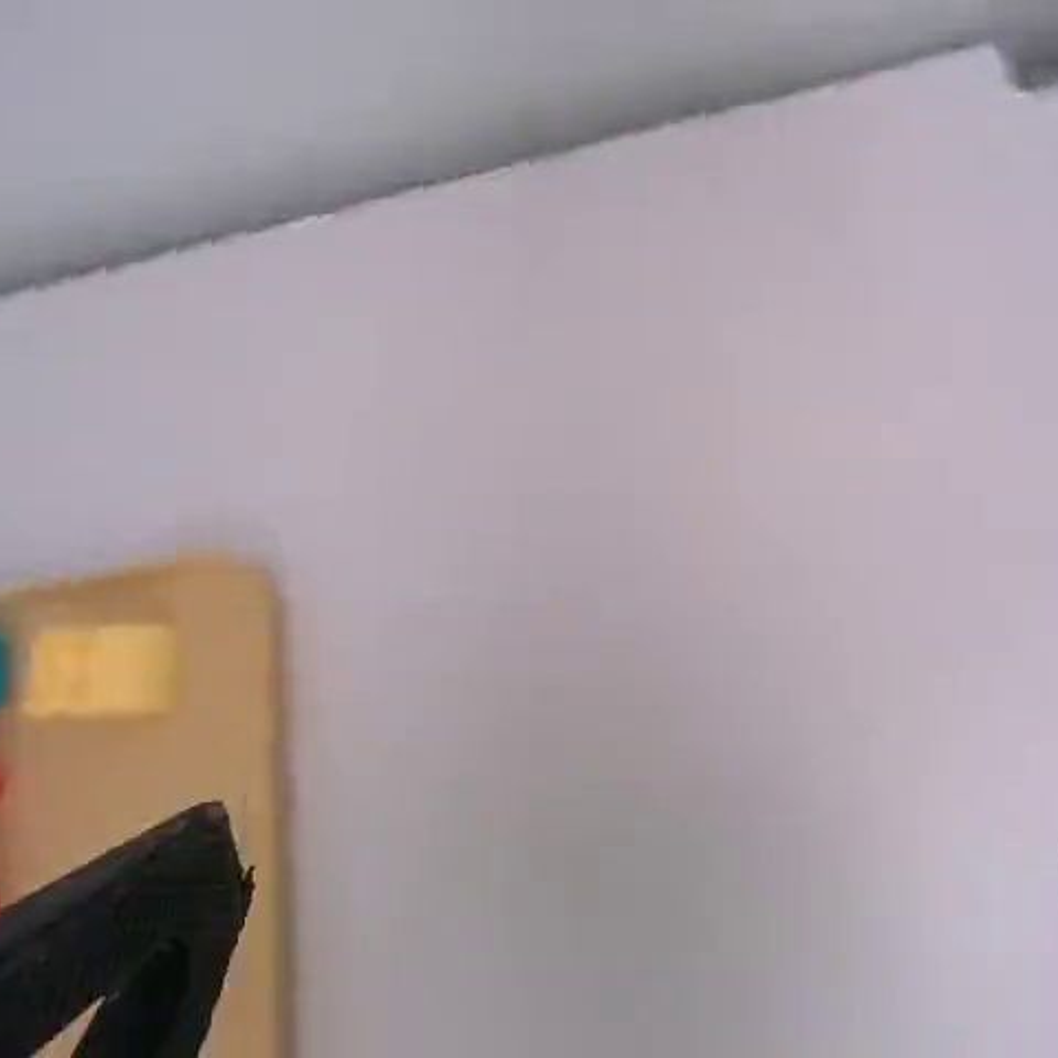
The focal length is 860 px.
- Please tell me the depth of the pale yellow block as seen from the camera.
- 32 cm
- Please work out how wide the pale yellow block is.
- 4 cm
